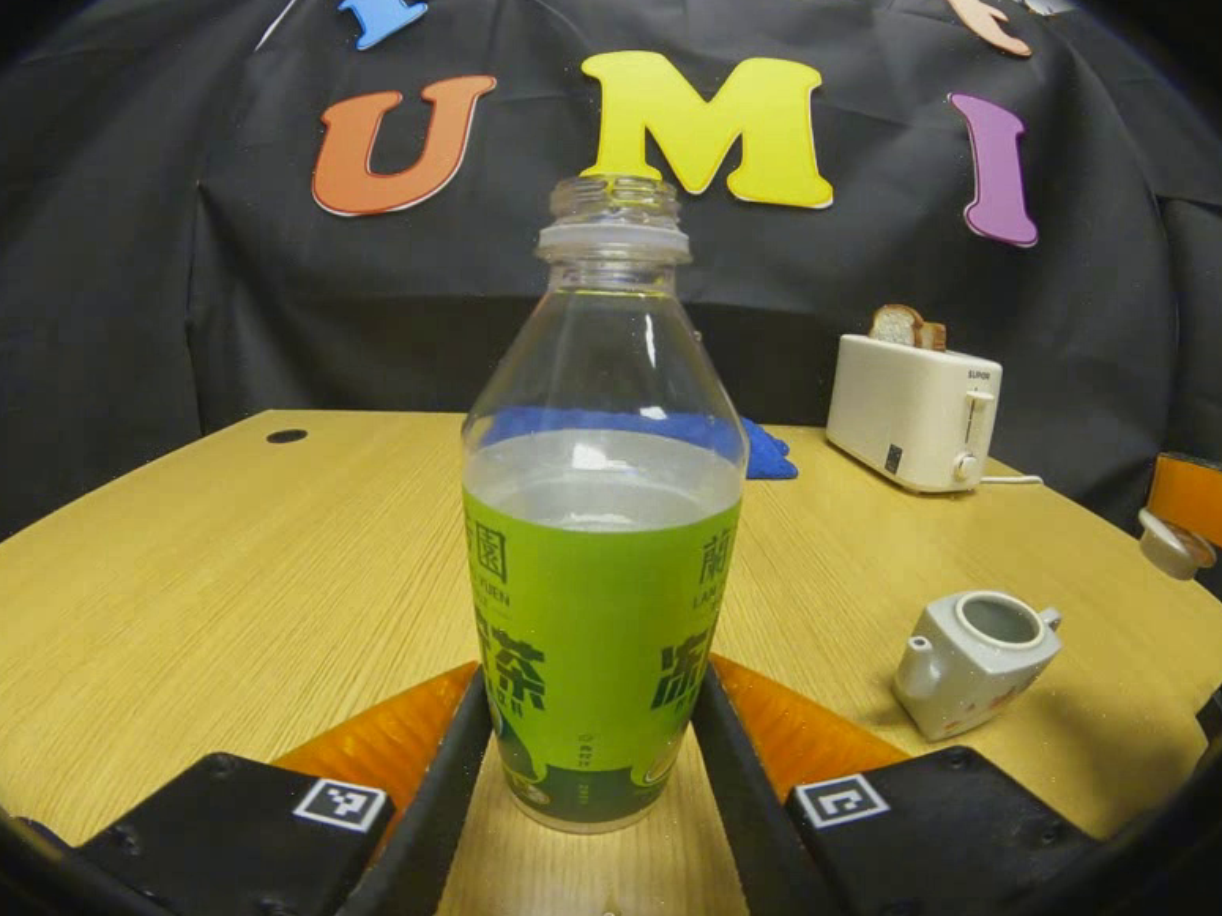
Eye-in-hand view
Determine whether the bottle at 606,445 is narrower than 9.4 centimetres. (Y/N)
Y
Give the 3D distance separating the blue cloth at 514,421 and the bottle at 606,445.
Roughly 1.7 centimetres
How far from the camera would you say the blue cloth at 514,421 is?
Roughly 8.8 centimetres
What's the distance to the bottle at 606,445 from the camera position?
Roughly 8.4 centimetres
